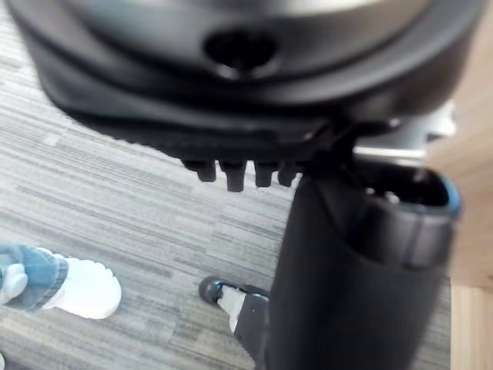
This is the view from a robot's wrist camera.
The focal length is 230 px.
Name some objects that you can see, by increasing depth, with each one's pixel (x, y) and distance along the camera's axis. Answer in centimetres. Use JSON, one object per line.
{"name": "light wooden furniture", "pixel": [467, 156], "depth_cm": 26.2}
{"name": "white shoe", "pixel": [89, 290], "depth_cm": 47.3}

